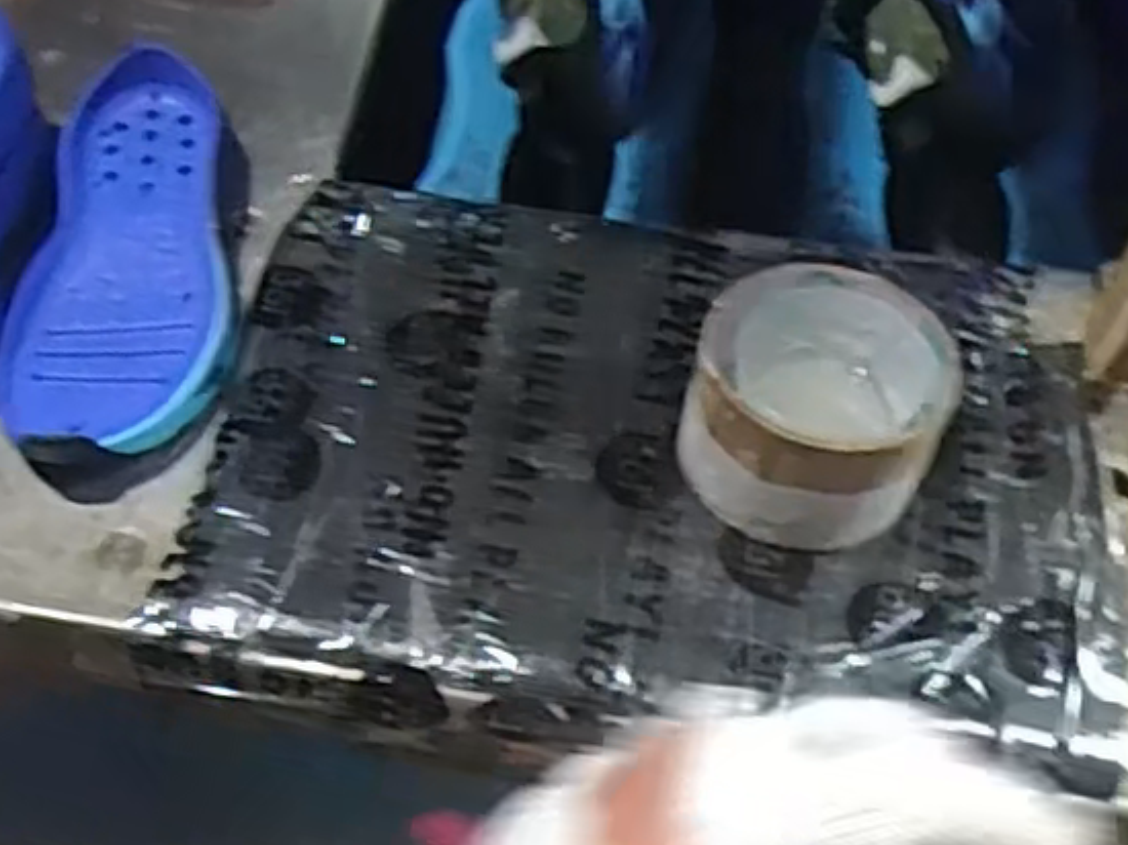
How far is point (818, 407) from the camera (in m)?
0.43
